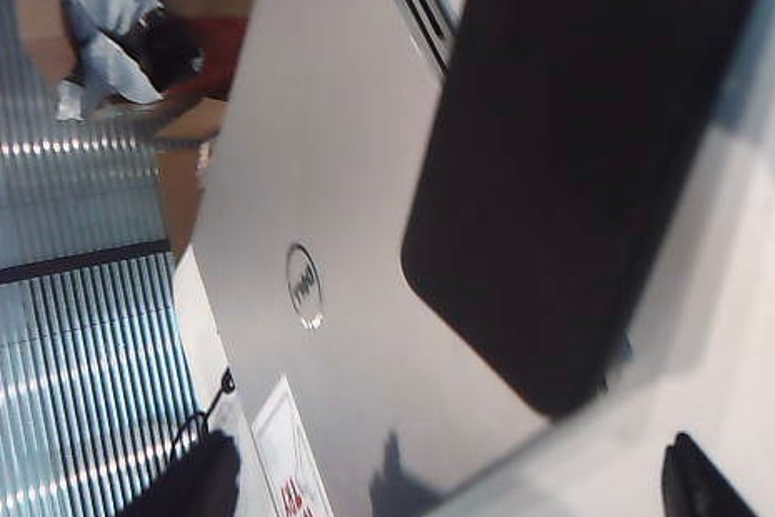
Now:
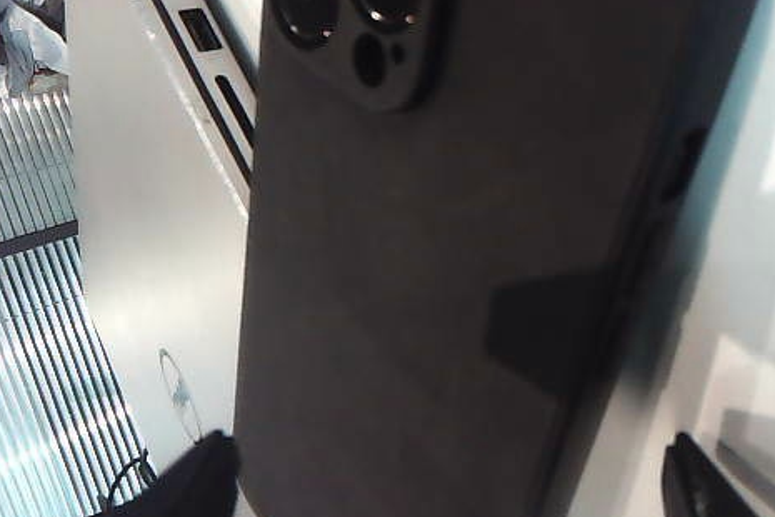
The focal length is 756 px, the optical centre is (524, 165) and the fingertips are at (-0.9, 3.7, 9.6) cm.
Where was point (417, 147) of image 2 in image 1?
out of view
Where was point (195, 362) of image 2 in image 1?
[335, 236]
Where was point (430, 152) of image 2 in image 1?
out of view
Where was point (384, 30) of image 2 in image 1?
out of view
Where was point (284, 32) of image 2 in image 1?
out of view
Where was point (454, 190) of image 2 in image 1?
out of view
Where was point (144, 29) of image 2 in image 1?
out of view
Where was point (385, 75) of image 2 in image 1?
out of view
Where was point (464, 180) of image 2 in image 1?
out of view
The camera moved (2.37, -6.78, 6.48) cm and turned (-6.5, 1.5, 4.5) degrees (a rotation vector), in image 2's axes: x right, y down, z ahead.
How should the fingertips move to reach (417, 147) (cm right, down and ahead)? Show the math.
In image 1: out of view, so can't triangulate
Depth by eye ≈ 10.7 cm
Right of the camera = (x − centre x) × depth / focal length = (417 − 524) × 10.7 / 756 = -1.5 cm
Down from the camera = (y − centre y) × depth / focal length = (147 − 165) × 10.7 / 756 = -0.3 cm
Offset = (right, down, depth) − fingertips = (-1.5, -0.3, 10.7) − (-0.9, 3.7, 9.6) = (-0.6, -4.0, 1.1) cm
Between the fingers? no
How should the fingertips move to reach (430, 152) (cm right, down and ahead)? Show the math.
In image 1: out of view, so can't triangulate
Depth by eye ≈ 10.6 cm
Right of the camera = (x − centre x) × depth / focal length = (430 − 524) × 10.6 / 756 = -1.3 cm
Down from the camera = (y − centre y) × depth / focal length = (152 − 165) × 10.6 / 756 = -0.2 cm
Offset = (right, down, depth) − fingertips = (-1.3, -0.2, 10.6) − (-0.9, 3.7, 9.6) = (-0.4, -3.9, 1.0) cm
Between the fingers? no
